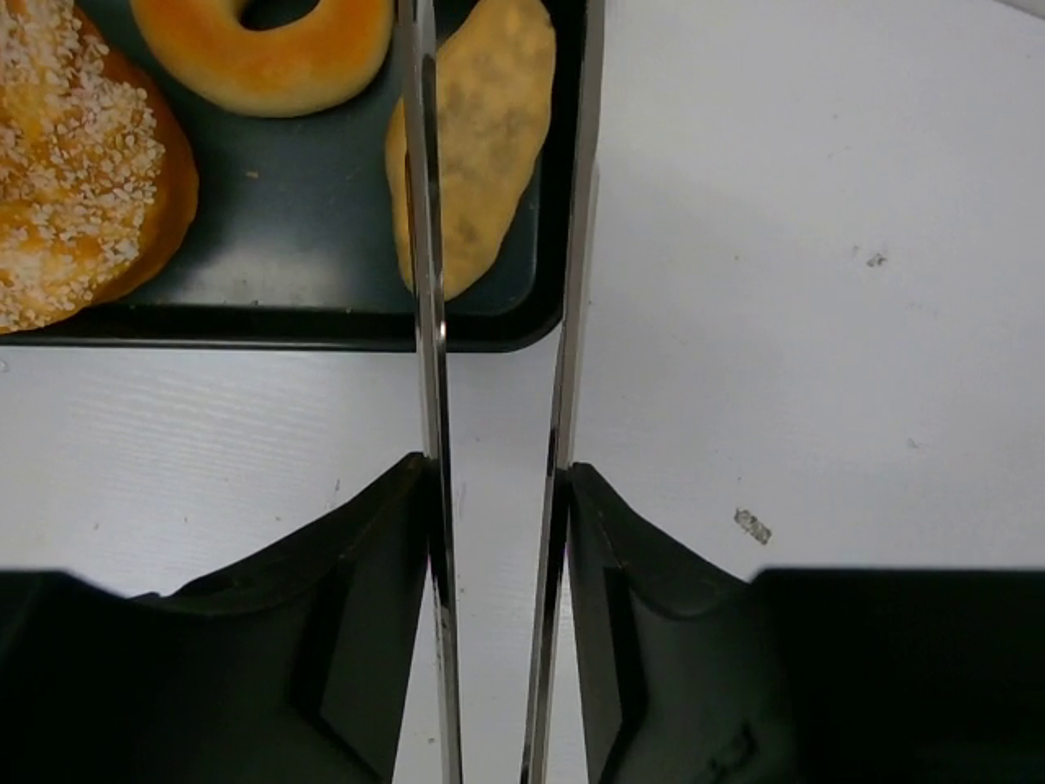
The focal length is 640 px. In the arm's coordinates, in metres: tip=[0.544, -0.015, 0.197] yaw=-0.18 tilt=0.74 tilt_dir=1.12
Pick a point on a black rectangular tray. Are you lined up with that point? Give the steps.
Black rectangular tray: pixel (284, 262)
Where the gripper would land, going straight down: (430, 375)
Gap right in the picture ≈ -0.064 m
Gap up in the picture ≈ 0.052 m
Picture right, in the arm's axes = (cos(yaw), sin(yaw)) = (cos(-0.18), sin(-0.18)) = (0.984, -0.179)
Picture up, in the arm's axes = (-sin(yaw), cos(yaw)) = (0.179, 0.984)
Move = gap right · picture right + gap up · picture up = -0.064 · (0.984, -0.179) + 0.052 · (0.179, 0.984) = (-0.054, 0.063) m
New position = tip + move = (0.544, -0.015) + (-0.054, 0.063) = (0.490, 0.048) m
Length of the move = √((-0.054)² + 0.063²) = 0.083 m
Lined up (within 0.02 m)? 0.083 ≥ 0.02, so no
